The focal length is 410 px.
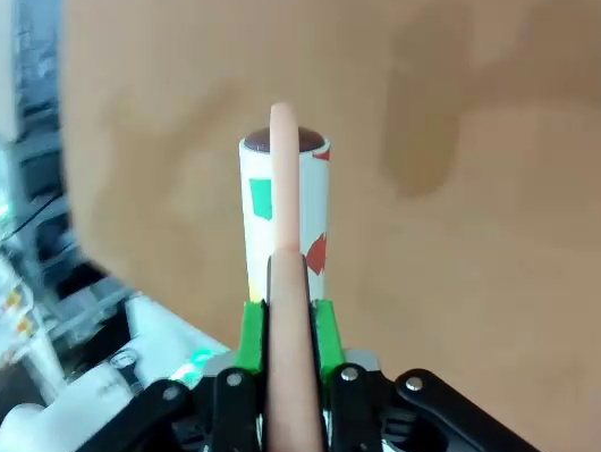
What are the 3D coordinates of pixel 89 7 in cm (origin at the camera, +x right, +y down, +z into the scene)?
(-30.5, -31.6, 47.9)

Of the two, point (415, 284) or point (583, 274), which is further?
point (415, 284)

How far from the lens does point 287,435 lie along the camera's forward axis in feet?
0.34

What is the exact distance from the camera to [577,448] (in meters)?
0.29

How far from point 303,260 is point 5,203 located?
1655 mm

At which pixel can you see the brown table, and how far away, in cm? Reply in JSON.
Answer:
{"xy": [501, 177], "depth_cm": 27.2}

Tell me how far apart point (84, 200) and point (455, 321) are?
60.6cm

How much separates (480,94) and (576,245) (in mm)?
131

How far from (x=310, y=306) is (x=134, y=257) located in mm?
507

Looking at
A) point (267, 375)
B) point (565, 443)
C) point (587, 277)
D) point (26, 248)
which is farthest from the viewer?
point (26, 248)

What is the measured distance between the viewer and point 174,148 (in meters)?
0.46

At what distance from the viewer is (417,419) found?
10.3 cm

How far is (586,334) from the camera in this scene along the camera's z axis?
26.5cm

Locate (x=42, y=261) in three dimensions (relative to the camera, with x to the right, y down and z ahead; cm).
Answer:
(-111.7, 15.2, 153.2)

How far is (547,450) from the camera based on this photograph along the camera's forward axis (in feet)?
1.02

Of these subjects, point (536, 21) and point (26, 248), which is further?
point (26, 248)

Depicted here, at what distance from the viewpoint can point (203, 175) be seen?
44.8cm

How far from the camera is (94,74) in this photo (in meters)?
0.51
